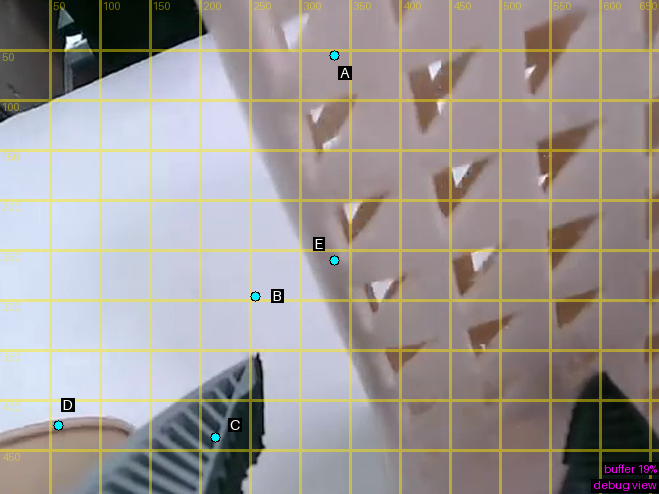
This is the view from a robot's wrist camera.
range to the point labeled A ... 8.0 centimetres.
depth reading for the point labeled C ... 9.9 centimetres.
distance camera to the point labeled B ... 24.5 centimetres.
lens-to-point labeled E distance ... 10.1 centimetres.
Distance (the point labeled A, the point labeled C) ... 6.4 centimetres.
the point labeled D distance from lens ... 16.5 centimetres.
